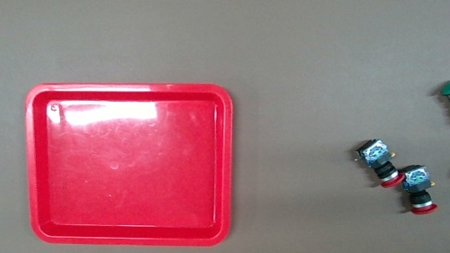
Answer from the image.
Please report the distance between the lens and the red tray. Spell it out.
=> fifty-nine centimetres
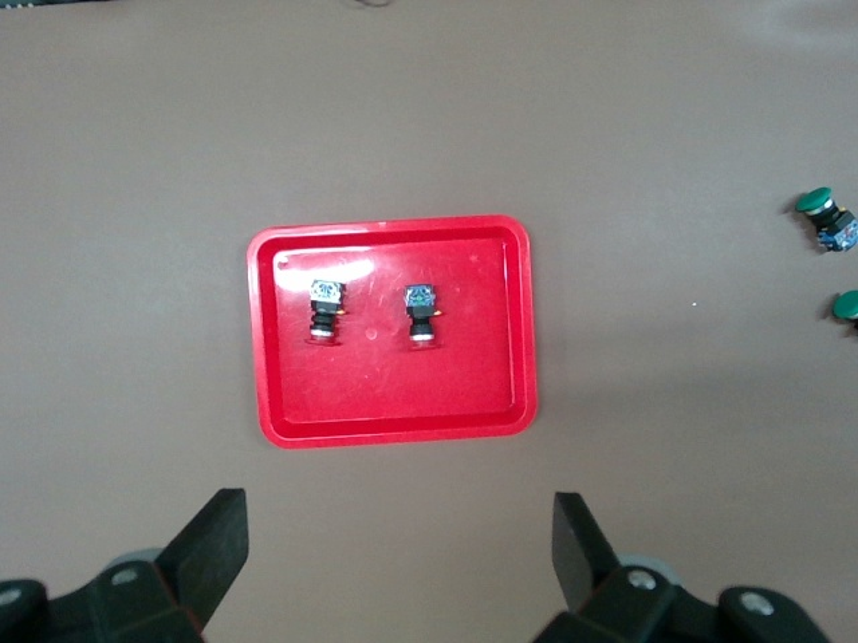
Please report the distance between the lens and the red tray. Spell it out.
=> sixty-five centimetres
